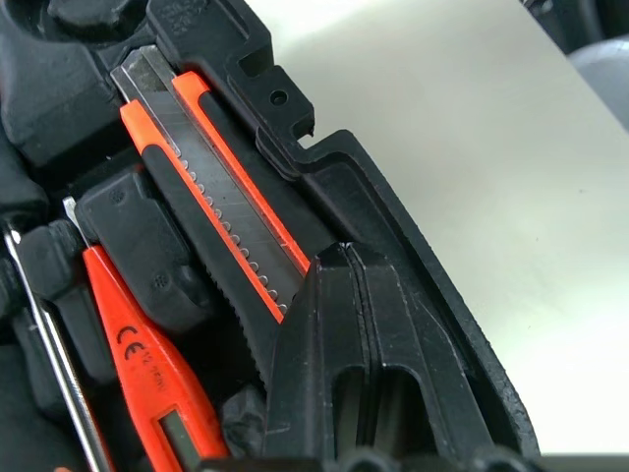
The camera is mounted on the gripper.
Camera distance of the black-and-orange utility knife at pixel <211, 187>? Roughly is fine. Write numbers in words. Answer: eleven centimetres
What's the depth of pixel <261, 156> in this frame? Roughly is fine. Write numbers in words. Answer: eleven centimetres
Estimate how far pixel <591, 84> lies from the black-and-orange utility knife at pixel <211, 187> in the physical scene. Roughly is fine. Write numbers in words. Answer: twelve centimetres
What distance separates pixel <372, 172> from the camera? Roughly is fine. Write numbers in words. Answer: ten centimetres
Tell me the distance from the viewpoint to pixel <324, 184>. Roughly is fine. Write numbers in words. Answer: ten centimetres
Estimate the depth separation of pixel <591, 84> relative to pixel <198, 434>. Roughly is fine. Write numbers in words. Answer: three centimetres
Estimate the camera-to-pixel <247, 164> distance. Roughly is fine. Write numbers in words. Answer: eleven centimetres
